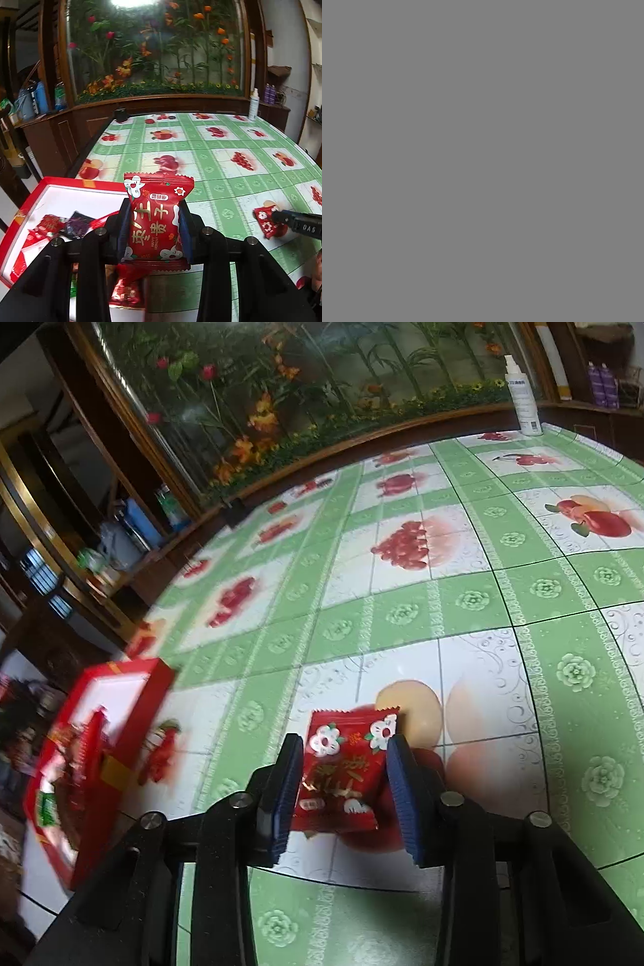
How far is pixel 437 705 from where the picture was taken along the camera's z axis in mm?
142

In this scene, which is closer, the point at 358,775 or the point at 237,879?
the point at 237,879

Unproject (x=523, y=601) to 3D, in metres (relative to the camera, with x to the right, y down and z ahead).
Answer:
(0.123, -0.028, 0.157)

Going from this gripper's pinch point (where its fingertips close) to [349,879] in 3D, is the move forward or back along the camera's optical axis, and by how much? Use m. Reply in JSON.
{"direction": "back", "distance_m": 0.025}

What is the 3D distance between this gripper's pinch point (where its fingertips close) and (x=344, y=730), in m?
0.01

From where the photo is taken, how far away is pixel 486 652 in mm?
148

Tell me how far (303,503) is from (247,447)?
944mm

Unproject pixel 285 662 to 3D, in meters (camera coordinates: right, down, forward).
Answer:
(-0.027, 0.013, 0.222)

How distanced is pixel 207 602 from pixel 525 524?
0.38 meters

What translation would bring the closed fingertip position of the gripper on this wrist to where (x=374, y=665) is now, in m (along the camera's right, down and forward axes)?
(0.022, -0.032, 0.054)

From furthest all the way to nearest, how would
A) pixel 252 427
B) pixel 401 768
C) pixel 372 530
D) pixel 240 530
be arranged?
pixel 252 427
pixel 240 530
pixel 372 530
pixel 401 768

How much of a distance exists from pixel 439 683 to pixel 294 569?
224mm

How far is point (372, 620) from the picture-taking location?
20.8 cm

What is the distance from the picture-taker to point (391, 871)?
9.7 centimetres

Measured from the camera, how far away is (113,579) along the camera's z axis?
161.6 centimetres

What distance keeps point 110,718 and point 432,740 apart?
0.36 metres

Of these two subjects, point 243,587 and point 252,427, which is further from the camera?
point 252,427

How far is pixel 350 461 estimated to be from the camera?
3.633 ft

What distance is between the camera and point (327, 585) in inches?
10.52

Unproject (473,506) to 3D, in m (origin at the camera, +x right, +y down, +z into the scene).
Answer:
(0.149, -0.142, 0.259)

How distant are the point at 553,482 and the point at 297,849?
404mm

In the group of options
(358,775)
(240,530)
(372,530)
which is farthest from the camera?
(240,530)

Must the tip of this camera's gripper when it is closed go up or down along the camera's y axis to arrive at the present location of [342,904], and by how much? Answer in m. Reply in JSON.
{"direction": "down", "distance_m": 0.066}

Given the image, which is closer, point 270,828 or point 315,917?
point 270,828

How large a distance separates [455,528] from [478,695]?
6.92 inches

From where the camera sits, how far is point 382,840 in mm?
109

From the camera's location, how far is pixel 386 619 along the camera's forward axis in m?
0.20
